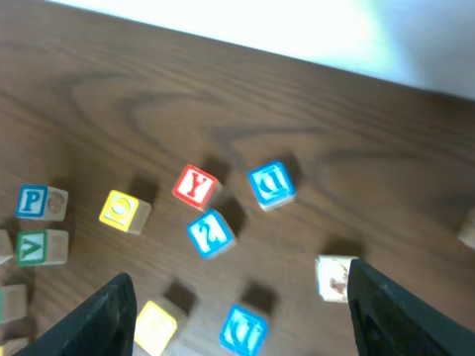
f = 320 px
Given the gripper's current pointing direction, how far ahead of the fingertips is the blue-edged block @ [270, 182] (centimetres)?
16.8
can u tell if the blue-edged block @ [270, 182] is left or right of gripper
right
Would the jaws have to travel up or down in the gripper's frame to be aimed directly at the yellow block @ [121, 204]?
down
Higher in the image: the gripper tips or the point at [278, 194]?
the point at [278, 194]
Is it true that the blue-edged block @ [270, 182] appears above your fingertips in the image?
yes
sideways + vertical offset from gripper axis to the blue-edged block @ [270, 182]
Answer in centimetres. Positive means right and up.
(3.1, -4.4)
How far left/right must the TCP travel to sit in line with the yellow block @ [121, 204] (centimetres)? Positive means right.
-9.7
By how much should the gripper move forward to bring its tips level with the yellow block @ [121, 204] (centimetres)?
17.3
